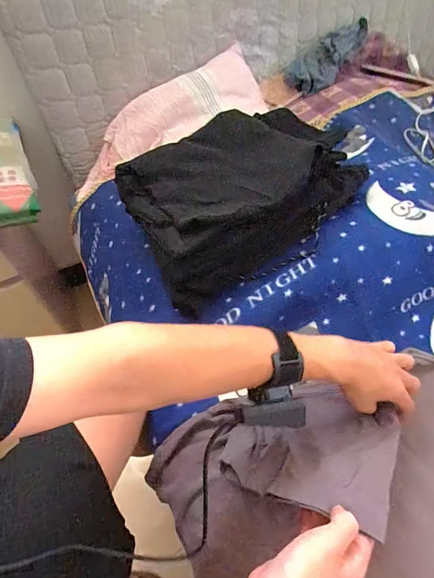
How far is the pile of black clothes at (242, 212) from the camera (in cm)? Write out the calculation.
Endpoints: (144, 235), (346, 131)
True span ≈ 38.3 cm
Span in the image = √((346 − 144)² + (235 − 131)²) = 227 px
Focal length ≈ 330 px
Depth = focal length × true span ÷ span in the image = 330 × 38.3 ÷ 227 = 55.7 cm
